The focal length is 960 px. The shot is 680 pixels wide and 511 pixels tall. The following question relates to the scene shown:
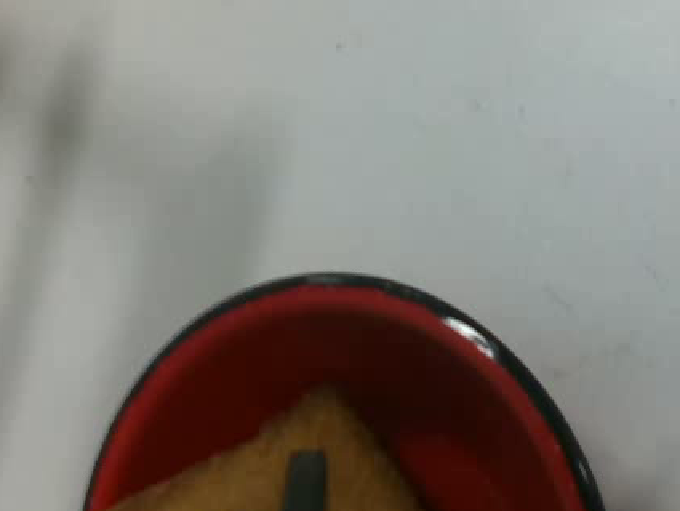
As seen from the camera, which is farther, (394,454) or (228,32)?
(228,32)

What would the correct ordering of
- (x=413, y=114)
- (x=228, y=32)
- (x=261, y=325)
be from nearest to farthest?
(x=261, y=325)
(x=413, y=114)
(x=228, y=32)

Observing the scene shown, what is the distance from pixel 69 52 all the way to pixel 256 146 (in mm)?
107

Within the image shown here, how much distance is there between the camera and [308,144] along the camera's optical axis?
1.091 ft

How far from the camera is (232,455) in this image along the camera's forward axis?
0.900ft

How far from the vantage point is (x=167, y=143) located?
36.5 centimetres

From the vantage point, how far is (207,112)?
0.358 m

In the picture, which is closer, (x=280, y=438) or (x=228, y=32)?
(x=280, y=438)

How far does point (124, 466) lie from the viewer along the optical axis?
0.277 metres

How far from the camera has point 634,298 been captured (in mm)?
266

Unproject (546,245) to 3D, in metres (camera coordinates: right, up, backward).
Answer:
(0.060, 0.003, -0.282)

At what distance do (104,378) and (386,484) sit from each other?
13.9 cm

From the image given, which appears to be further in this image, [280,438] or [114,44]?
[114,44]

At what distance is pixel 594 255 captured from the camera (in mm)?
274

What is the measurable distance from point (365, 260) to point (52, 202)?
146mm

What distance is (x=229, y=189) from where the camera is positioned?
0.346 m

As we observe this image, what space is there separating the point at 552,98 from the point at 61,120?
20.4 centimetres

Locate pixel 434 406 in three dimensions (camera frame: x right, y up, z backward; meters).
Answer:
(0.027, -0.043, -0.272)

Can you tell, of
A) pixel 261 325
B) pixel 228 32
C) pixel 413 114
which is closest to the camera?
pixel 261 325

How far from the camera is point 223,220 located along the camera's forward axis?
1.133ft

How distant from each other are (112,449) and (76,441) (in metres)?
0.091

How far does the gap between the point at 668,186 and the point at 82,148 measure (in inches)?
8.93

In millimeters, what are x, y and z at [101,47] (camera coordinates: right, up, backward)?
(-94, 82, -392)
